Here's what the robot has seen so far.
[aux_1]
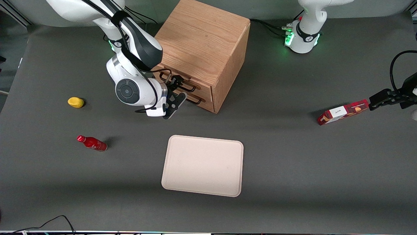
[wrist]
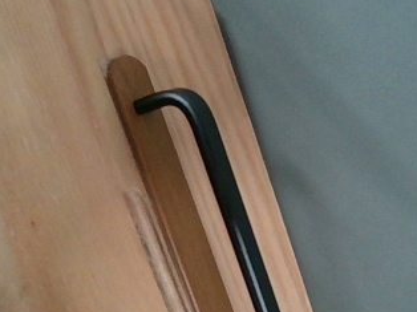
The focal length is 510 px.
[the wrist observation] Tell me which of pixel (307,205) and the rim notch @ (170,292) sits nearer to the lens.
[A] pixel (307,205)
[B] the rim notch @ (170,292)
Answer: [B] the rim notch @ (170,292)
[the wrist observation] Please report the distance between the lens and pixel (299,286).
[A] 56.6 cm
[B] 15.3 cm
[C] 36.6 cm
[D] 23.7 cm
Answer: [C] 36.6 cm
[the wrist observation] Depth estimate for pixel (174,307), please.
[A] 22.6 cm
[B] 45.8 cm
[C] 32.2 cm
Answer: [A] 22.6 cm
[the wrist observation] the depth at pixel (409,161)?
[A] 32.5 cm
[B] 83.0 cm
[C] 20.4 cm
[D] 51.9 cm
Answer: [A] 32.5 cm
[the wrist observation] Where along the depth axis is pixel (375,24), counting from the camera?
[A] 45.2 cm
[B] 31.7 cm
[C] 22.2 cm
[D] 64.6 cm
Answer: [B] 31.7 cm
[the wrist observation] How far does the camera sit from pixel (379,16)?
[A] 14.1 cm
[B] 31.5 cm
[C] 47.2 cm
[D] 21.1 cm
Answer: [B] 31.5 cm
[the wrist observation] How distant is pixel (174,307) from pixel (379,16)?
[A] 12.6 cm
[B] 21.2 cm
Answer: [B] 21.2 cm
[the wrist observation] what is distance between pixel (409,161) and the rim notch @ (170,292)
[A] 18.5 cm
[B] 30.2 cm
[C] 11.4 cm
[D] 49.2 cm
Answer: [A] 18.5 cm
